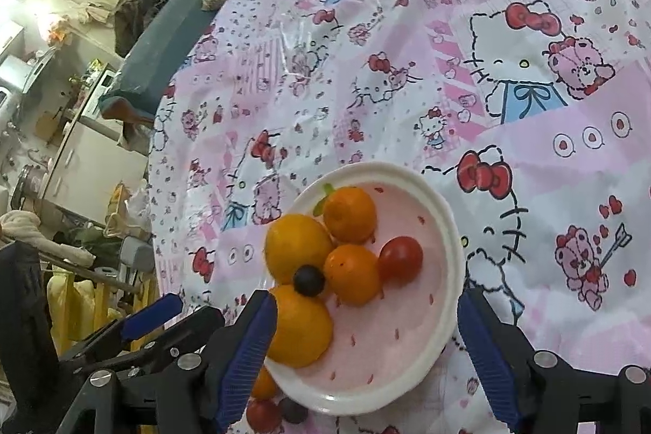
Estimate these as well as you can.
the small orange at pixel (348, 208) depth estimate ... 25.6 centimeters
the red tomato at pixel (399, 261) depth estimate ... 22.2 centimeters
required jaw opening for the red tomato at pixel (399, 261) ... 3.0 centimeters
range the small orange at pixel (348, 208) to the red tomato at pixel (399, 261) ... 6.1 centimeters
